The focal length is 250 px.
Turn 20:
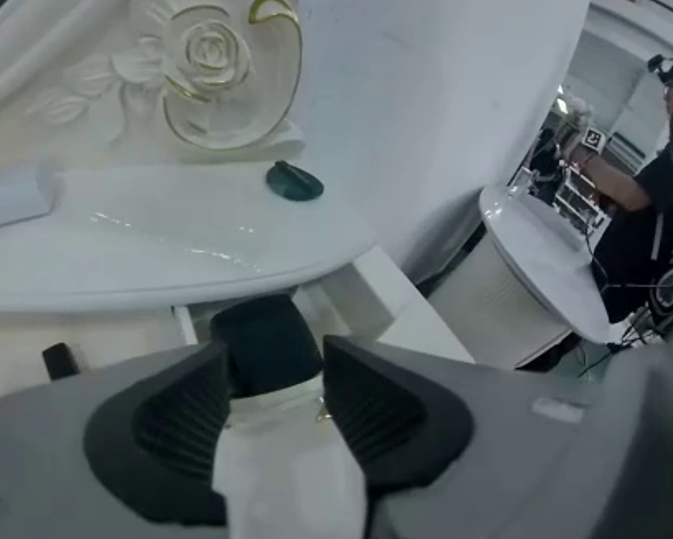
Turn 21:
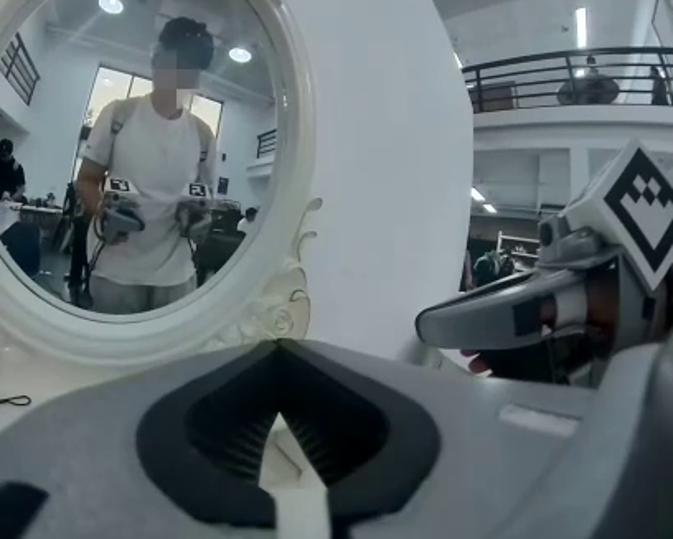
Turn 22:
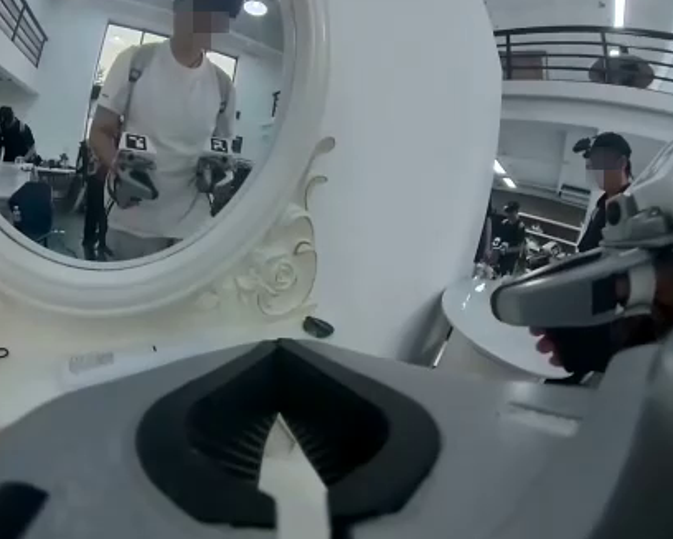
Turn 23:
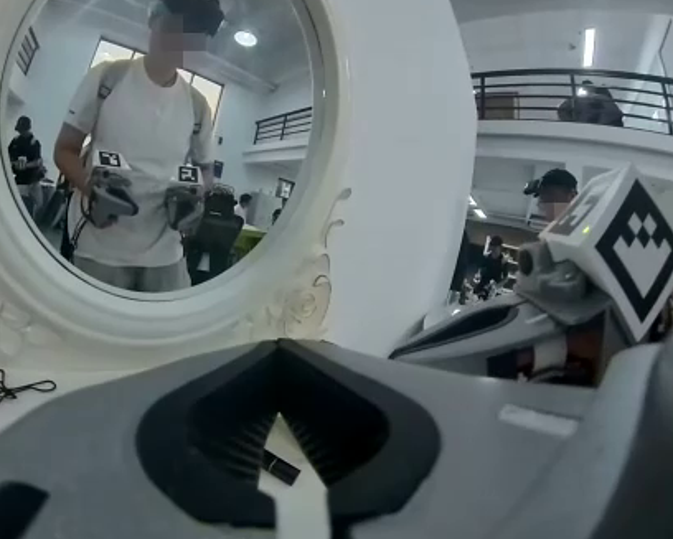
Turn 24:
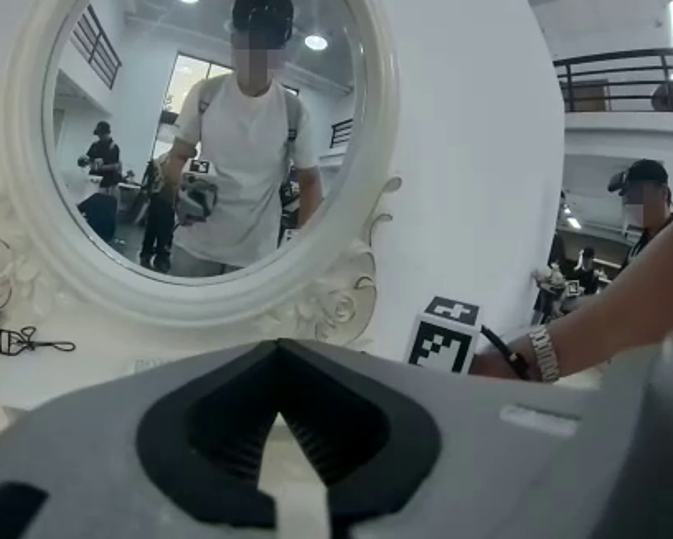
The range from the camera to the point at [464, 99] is 48.8cm.
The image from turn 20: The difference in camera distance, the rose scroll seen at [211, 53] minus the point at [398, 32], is -12.0cm.
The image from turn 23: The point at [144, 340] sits 24.7cm from the camera.
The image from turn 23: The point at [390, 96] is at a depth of 53.9cm.
